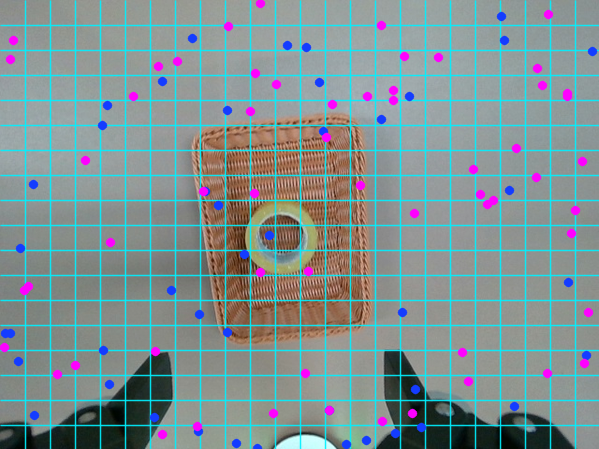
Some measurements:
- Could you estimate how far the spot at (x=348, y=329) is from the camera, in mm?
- 584 mm
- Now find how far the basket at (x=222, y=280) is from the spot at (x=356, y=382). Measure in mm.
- 315 mm
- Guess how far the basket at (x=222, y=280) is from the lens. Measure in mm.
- 557 mm
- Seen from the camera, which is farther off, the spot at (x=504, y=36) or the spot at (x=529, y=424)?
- the spot at (x=504, y=36)
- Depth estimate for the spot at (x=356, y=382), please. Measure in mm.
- 657 mm
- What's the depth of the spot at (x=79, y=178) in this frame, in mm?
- 570 mm
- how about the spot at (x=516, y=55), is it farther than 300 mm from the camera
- yes
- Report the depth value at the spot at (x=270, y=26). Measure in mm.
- 531 mm
